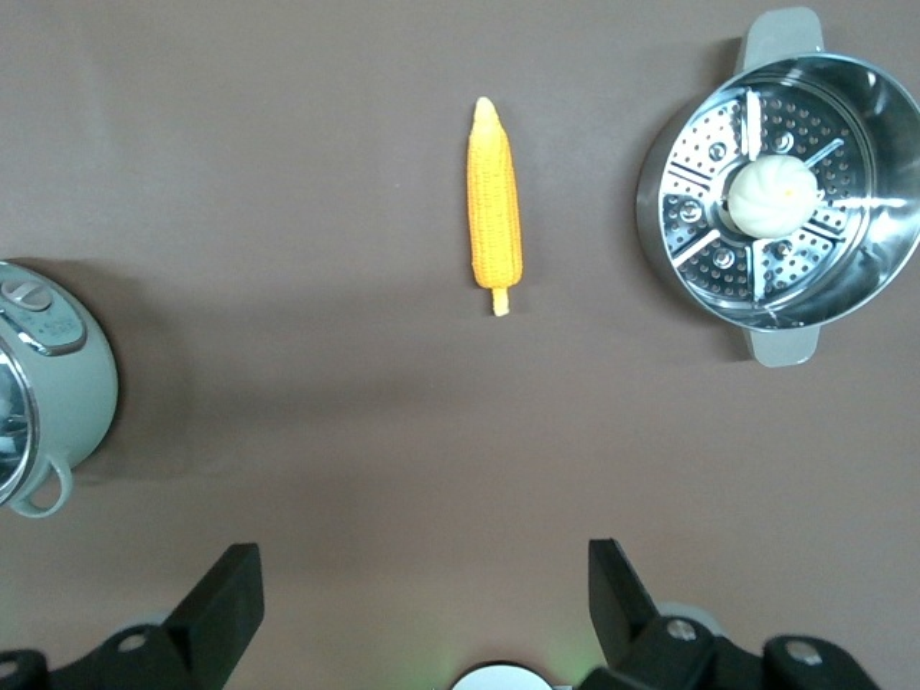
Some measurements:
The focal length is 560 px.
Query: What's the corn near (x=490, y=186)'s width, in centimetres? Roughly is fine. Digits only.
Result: 5
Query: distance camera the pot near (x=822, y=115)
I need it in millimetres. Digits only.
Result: 542
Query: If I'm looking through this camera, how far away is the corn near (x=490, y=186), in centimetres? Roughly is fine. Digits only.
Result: 53
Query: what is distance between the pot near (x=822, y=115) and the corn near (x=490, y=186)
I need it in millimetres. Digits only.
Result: 336
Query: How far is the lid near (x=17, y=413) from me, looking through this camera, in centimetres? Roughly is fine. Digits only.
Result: 50
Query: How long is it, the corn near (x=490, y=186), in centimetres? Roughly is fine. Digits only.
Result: 21
